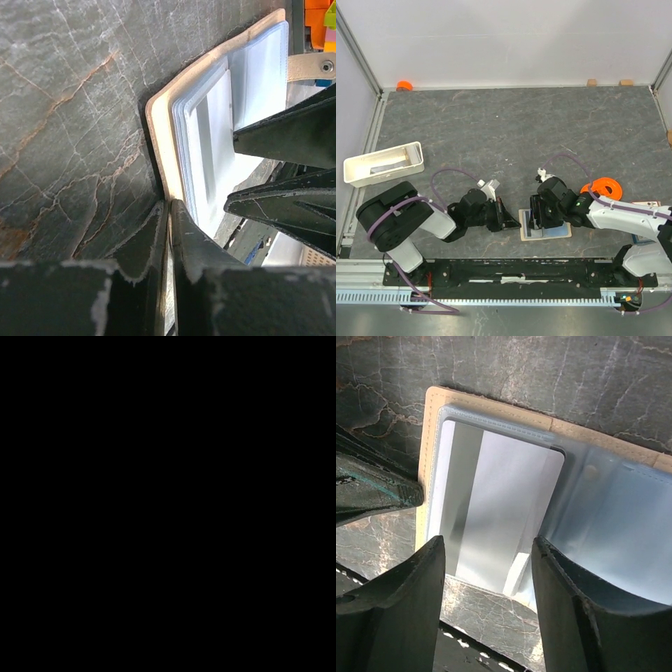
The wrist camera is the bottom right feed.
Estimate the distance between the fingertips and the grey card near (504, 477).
Roughly 33 millimeters.
